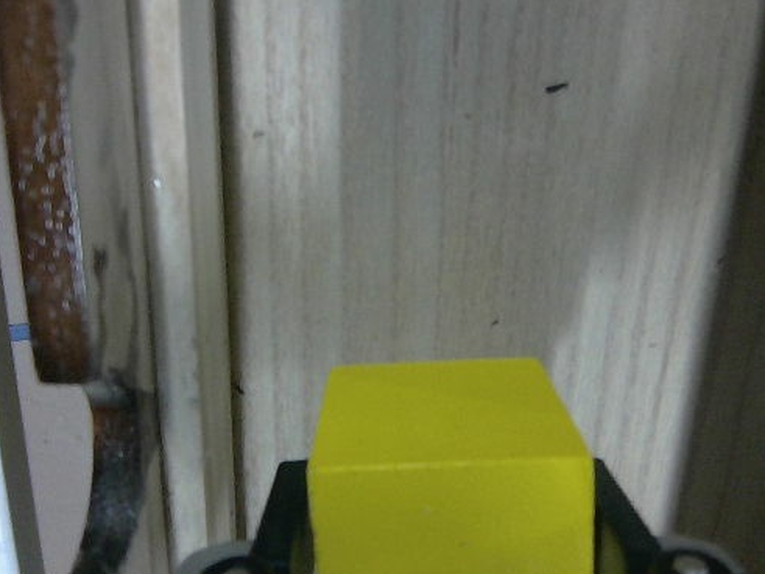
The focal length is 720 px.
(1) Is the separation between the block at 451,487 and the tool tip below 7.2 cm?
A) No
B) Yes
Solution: B) Yes
